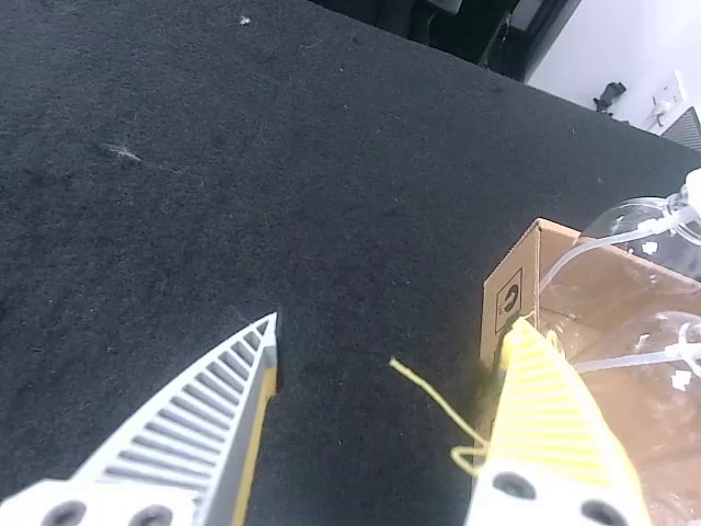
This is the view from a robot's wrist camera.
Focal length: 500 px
Which is farther from the spot the photo was taken from, the surface at x=220, y=123 or the surface at x=257, y=263?
Answer: surface at x=220, y=123
Determine whether the surface at x=242, y=29 is positioned farther from the camera than the surface at x=308, y=472. Return a boolean.
Answer: True
What is the depth value of the surface at x=72, y=251 (centimeters)? Round it. Just the number.
Answer: 21
